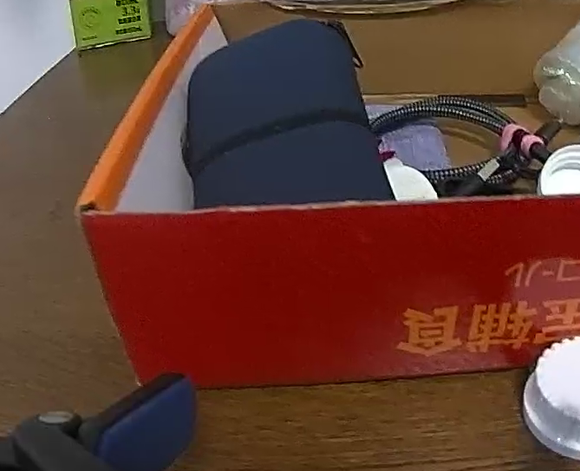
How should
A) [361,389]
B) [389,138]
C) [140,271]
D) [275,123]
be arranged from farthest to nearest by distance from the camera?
[389,138] > [275,123] > [361,389] > [140,271]

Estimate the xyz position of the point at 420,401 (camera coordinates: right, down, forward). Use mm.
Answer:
(41, 53, 200)

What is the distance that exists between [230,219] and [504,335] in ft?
0.302

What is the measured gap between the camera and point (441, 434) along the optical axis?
189 millimetres

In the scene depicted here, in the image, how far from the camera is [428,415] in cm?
19.5

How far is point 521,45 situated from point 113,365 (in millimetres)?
294

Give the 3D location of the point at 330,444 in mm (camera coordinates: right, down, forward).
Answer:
(11, 64, 191)

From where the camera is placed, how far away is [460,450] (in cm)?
18.2

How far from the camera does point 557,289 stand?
18.0 cm

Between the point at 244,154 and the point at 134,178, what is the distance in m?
0.042

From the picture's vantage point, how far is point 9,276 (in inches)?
11.08

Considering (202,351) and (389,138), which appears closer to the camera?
(202,351)

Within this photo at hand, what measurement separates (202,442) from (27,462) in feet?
0.370

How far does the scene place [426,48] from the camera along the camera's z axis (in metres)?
0.370

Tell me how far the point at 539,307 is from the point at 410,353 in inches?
1.68

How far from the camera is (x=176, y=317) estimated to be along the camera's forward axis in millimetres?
191

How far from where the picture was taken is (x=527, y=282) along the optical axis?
0.178 meters

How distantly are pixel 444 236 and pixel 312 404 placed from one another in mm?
73

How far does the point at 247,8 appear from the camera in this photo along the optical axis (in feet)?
1.186

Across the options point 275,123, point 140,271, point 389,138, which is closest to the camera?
point 140,271

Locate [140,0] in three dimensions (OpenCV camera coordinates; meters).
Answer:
(-0.141, -0.209, 0.551)
